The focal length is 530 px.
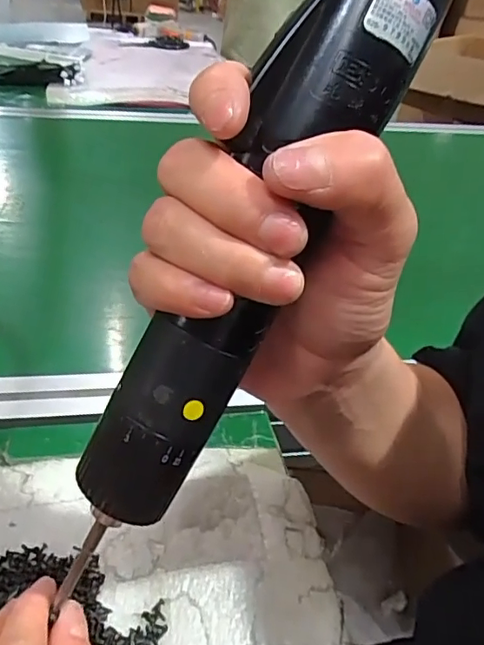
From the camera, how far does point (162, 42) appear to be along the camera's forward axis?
129.9cm

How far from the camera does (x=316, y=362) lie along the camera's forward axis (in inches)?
7.35

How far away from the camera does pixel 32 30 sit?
1256 millimetres

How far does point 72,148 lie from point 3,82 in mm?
322

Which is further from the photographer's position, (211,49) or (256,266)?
(211,49)

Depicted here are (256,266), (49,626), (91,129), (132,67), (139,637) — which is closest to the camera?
(256,266)

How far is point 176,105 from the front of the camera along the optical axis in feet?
3.023

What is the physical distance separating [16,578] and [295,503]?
0.537 feet

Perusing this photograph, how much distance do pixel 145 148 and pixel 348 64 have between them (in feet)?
2.372

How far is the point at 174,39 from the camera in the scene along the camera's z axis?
134.4 centimetres

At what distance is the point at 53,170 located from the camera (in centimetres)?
71.0

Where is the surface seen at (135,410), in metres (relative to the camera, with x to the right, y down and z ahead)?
(-0.033, 0.026, 0.161)

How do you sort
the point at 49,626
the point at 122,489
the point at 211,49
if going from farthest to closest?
the point at 211,49, the point at 49,626, the point at 122,489

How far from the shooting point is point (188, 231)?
0.144 meters

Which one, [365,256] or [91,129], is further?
[91,129]

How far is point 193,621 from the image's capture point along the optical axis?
0.929 ft

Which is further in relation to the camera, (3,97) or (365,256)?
(3,97)

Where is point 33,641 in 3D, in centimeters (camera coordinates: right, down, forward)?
(-6.5, 9.8, 17.1)

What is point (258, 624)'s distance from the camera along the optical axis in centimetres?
28.7

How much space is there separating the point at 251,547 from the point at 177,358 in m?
0.200

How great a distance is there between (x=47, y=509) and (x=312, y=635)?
0.518 feet

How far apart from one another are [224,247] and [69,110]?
0.862 meters

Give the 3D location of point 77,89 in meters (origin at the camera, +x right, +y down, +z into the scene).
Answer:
(-0.311, -0.443, 0.930)
